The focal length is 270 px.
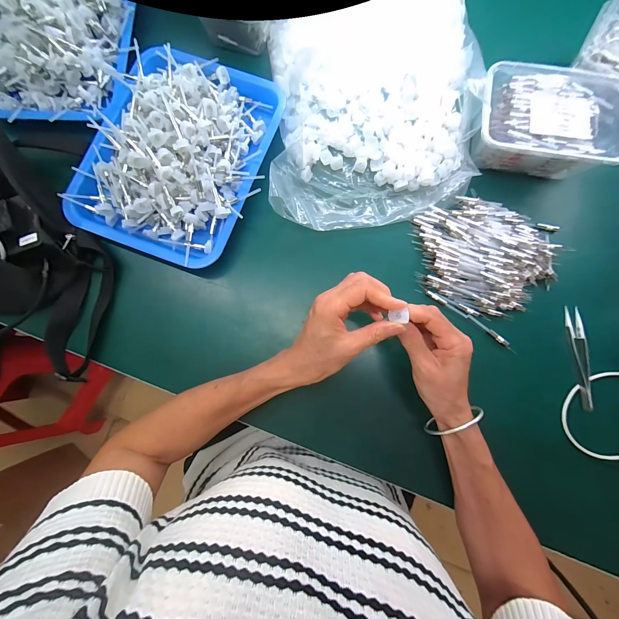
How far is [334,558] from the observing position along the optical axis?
0.679 feet

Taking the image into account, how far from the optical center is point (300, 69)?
1.296 feet

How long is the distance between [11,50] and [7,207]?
9.14 inches

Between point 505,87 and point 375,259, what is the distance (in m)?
0.270

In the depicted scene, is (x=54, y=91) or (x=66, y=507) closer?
(x=66, y=507)

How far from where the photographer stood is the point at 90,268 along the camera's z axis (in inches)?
14.48

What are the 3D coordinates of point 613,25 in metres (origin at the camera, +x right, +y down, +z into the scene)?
(0.390, -0.365, 0.350)

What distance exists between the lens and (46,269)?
1.159ft

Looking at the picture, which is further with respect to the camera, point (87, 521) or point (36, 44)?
point (36, 44)

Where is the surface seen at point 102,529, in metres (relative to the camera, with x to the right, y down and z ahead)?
(-0.153, 0.163, 0.202)

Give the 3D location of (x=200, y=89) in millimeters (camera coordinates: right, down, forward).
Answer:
(-141, -282, 351)

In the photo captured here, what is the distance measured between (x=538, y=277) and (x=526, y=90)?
237 mm

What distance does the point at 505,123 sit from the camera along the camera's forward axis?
0.339 meters

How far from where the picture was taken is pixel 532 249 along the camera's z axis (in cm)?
34.7

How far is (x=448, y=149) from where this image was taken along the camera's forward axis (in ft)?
1.237

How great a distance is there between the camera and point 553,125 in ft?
1.097

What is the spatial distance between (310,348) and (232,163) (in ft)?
0.909

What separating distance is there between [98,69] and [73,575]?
22.66 inches

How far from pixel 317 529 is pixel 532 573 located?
0.219 metres

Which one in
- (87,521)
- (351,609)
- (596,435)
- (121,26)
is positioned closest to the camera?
(351,609)

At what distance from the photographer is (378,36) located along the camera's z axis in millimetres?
414

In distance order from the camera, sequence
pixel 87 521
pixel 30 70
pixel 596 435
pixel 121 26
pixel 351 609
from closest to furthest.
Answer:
1. pixel 351 609
2. pixel 87 521
3. pixel 596 435
4. pixel 30 70
5. pixel 121 26

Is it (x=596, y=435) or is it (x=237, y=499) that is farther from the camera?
(x=596, y=435)
